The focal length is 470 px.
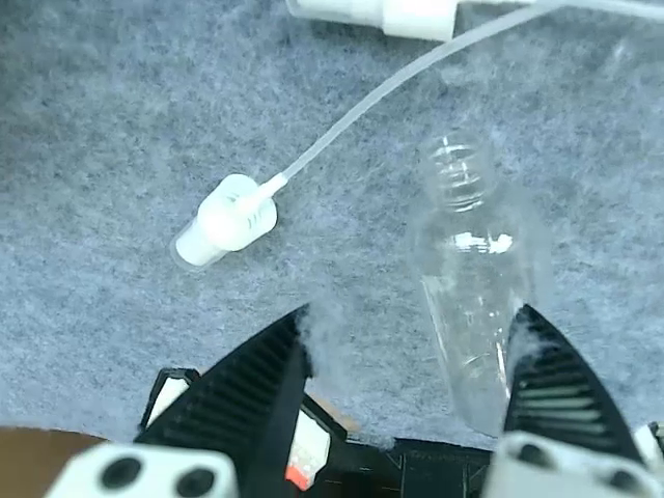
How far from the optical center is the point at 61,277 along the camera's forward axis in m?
0.221

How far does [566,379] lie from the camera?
8.9 centimetres

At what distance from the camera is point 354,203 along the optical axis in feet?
0.537

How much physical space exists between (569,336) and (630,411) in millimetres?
56

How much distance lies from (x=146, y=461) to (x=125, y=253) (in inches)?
5.63

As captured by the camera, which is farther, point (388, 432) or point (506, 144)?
point (388, 432)

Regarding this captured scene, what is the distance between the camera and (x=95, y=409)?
0.300 metres

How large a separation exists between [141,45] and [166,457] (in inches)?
4.67

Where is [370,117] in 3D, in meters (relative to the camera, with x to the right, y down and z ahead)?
(0.012, -0.040, 0.143)

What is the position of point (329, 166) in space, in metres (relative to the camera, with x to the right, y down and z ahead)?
(-0.001, -0.027, 0.156)

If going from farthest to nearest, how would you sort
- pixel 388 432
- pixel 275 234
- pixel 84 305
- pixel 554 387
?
pixel 388 432, pixel 84 305, pixel 275 234, pixel 554 387

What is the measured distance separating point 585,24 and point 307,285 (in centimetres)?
12.8

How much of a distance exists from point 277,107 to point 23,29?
0.082 metres

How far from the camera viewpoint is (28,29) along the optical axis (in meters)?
0.144

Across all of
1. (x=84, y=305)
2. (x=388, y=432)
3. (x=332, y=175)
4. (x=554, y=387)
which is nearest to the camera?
(x=554, y=387)

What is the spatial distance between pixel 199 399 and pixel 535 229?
119 millimetres

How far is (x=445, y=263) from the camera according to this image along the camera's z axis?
17.1cm

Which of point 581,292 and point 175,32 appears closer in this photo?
point 175,32

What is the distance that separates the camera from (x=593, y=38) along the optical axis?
0.119 m

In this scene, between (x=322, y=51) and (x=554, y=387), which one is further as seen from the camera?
(x=322, y=51)

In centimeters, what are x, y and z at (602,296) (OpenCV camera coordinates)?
(9.8, 1.7, 16.9)

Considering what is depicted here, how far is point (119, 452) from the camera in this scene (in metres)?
0.077

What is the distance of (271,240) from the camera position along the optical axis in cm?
18.2
